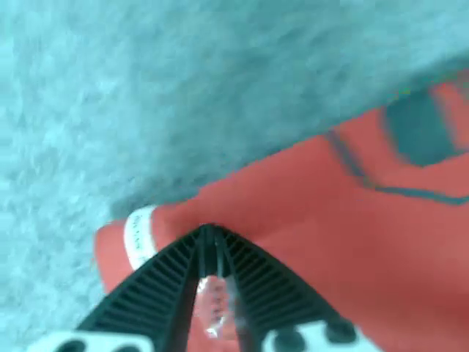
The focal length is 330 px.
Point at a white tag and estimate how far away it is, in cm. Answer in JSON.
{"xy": [137, 235], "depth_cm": 12.4}
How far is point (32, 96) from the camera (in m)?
0.138
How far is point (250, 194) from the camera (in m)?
0.125
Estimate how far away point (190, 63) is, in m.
0.131
